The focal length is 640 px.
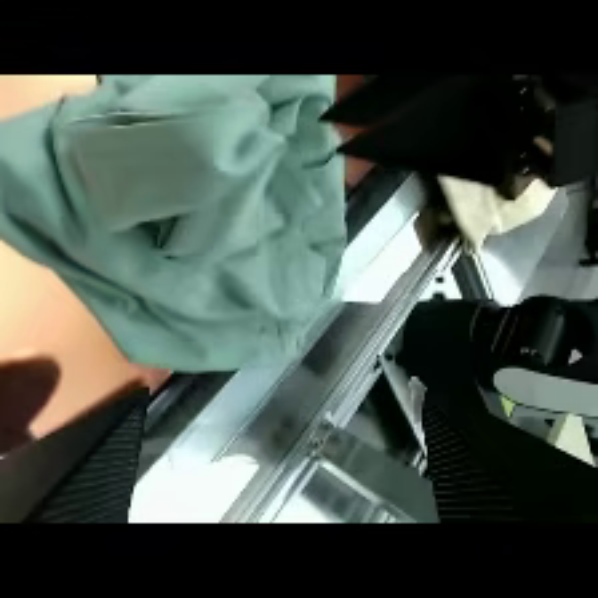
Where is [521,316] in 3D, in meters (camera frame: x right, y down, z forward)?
(0.209, 0.006, 0.551)

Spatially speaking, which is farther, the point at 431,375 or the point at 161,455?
the point at 431,375

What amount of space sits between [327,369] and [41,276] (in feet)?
0.89

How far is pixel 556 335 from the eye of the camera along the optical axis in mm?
519

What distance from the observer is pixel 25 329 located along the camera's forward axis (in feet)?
1.24

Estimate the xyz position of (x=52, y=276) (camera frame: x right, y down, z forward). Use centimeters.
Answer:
(-13.8, -2.0, 39.1)

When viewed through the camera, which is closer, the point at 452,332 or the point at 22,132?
the point at 22,132

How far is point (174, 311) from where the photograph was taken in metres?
0.45

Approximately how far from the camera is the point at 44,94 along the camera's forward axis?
1.255 feet

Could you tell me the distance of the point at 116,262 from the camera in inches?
16.13

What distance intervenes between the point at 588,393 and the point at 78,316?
378 millimetres

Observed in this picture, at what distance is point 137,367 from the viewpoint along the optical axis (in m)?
0.44

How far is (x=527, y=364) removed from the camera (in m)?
0.52

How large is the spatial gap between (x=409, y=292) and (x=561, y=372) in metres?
0.19

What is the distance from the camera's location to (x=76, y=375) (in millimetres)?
403

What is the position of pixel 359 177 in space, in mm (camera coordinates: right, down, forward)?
(81, -133, 647)

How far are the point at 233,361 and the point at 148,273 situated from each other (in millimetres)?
105

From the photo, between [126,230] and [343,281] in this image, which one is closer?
[126,230]

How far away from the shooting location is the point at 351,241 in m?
0.60

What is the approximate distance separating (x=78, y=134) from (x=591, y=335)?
0.41 metres

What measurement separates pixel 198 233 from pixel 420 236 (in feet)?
1.05
